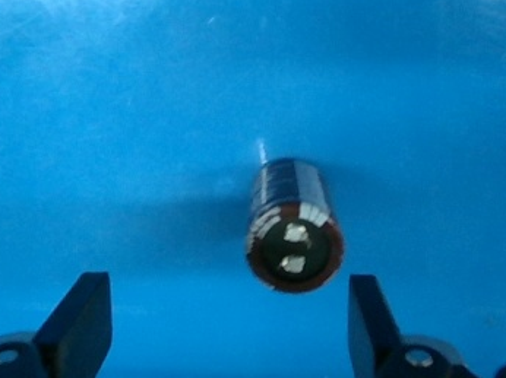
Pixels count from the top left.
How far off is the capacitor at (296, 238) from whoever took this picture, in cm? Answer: 17cm
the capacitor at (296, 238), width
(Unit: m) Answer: 0.03m
